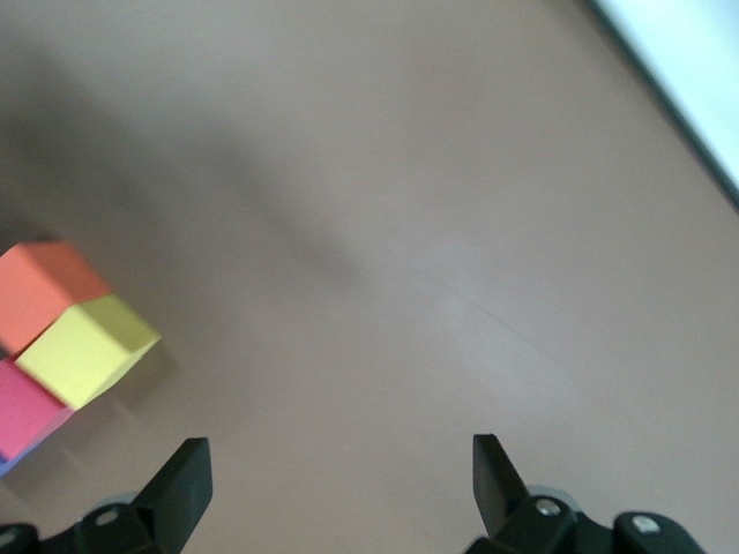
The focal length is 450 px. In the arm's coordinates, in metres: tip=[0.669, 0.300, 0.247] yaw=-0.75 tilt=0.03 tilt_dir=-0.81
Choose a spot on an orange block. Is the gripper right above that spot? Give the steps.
Orange block: pixel (47, 277)
Where the gripper would land: (349, 312)
Gap right in the picture: about -0.231 m
Gap up in the picture: about 0.042 m
Picture right, in the arm's axes = (cos(yaw), sin(yaw)) = (cos(-0.75), sin(-0.75)) = (0.732, -0.682)
Picture up, in the arm's axes = (-sin(yaw), cos(yaw)) = (0.682, 0.732)
Move = gap right * picture right + gap up * picture up = -0.231 * (0.732, -0.682) + 0.042 * (0.682, 0.732) = (-0.140, 0.188) m
Target = tip + move = (0.669, 0.300) + (-0.140, 0.188) = (0.529, 0.488) m
Length of the move = sqrt((-0.140)^2 + 0.188^2) = 0.234 m
Lined up (within 0.02 m)? 0.234 >= 0.02, so no
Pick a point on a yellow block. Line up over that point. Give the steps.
Yellow block: pixel (90, 346)
Where the gripper would land: (349, 312)
Gap right in the picture: about -0.201 m
Gap up in the picture: about -0.013 m
Picture right, in the arm's axes = (cos(yaw), sin(yaw)) = (cos(-0.75), sin(-0.75)) = (0.732, -0.682)
Picture up, in the arm's axes = (-sin(yaw), cos(yaw)) = (0.682, 0.732)
Move = gap right * picture right + gap up * picture up = -0.201 * (0.732, -0.682) + (-0.013) * (0.682, 0.732) = (-0.156, 0.128) m
Target = tip + move = (0.669, 0.300) + (-0.156, 0.128) = (0.513, 0.428) m
Length of the move = sqrt((-0.156)^2 + 0.128^2) = 0.202 m
Lined up to begin with (within 0.02 m)? 0.202 >= 0.02, so no
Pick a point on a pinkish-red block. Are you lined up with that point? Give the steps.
Pinkish-red block: pixel (31, 414)
Where the gripper would land: (349, 312)
Gap right in the picture: about -0.250 m
Gap up in the picture: about -0.065 m
Picture right, in the arm's axes = (cos(yaw), sin(yaw)) = (cos(-0.75), sin(-0.75)) = (0.732, -0.682)
Picture up, in the arm's axes = (-sin(yaw), cos(yaw)) = (0.682, 0.732)
Move = gap right * picture right + gap up * picture up = -0.250 * (0.732, -0.682) + (-0.065) * (0.682, 0.732) = (-0.227, 0.123) m
Target = tip + move = (0.669, 0.300) + (-0.227, 0.123) = (0.442, 0.423) m
Length of the move = sqrt((-0.227)^2 + 0.123^2) = 0.258 m
Lined up (within 0.02 m)? 0.258 >= 0.02, so no
